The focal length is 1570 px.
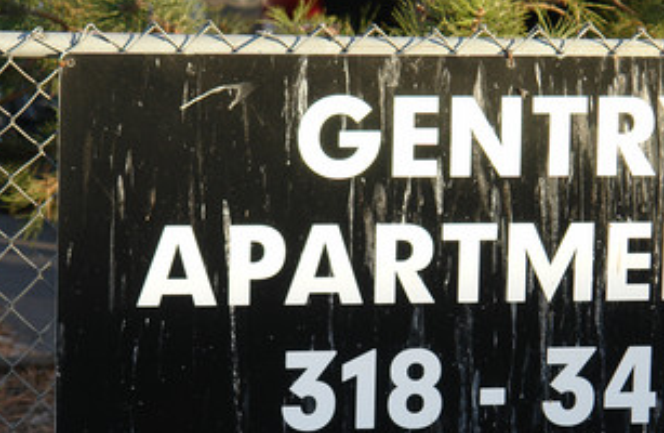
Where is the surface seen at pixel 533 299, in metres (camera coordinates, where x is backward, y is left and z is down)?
(-2.92, -0.38, 0.16)

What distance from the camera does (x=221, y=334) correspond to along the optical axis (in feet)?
9.32

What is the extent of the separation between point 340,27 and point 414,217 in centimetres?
254

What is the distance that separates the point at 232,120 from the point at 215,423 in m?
0.55

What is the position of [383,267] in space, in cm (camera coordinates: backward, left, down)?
(-288, -9, 9)

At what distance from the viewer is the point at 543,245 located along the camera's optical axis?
2922 mm

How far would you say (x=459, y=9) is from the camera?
14.3ft

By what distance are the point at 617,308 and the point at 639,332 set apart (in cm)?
6

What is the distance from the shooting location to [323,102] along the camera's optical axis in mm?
2845

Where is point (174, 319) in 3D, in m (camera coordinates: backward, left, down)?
(-2.83, 0.28, 0.18)

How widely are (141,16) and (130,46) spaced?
209 centimetres

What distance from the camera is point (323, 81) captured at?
9.31 feet

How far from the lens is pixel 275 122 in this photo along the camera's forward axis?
2839 millimetres

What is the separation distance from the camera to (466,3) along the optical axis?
4.34 metres

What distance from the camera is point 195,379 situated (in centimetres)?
285

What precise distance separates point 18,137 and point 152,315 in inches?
130

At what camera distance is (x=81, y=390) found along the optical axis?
2821mm

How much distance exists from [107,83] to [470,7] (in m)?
1.77
